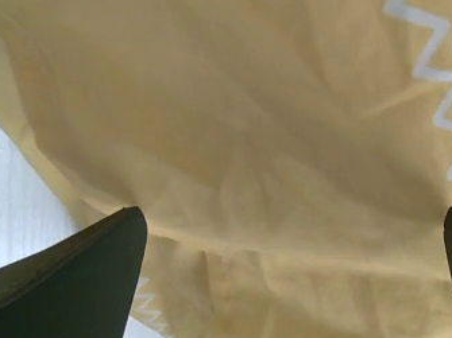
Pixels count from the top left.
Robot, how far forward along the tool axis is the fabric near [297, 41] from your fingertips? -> ~0.9 inches
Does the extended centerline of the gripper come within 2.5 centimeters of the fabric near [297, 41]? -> No
